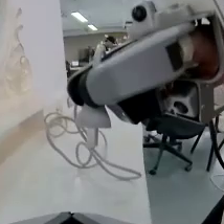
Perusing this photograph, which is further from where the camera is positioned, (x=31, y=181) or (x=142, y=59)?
(x=31, y=181)

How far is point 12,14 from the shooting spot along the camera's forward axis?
1.467ft

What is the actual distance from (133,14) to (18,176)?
34.4 cm

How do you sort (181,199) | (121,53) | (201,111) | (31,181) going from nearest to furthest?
(121,53)
(201,111)
(31,181)
(181,199)

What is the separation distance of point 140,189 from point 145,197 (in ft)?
0.070

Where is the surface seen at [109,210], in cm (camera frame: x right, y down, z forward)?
(0.2, 15.9, 22.7)

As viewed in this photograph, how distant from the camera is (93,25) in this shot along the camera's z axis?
4.664 meters

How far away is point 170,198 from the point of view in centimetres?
123.6

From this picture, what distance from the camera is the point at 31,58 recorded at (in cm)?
60.3

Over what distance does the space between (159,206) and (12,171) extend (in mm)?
1231

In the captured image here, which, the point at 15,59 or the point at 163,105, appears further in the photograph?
the point at 15,59

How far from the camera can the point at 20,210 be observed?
197mm

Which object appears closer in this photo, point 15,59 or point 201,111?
point 201,111

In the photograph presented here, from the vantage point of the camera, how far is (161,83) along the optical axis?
0.118 meters

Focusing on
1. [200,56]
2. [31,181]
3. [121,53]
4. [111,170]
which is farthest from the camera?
[111,170]

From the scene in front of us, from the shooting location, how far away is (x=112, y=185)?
286 millimetres

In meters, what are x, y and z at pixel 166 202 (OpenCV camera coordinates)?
(0.488, 0.724, 1.191)

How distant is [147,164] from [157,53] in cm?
169.8

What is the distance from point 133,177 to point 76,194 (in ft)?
0.421

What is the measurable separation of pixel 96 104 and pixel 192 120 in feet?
0.375

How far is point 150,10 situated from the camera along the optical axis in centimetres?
15.5

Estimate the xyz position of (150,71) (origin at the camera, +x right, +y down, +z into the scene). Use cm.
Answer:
(2.7, -2.8, 11.2)

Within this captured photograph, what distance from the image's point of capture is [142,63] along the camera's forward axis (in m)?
0.110
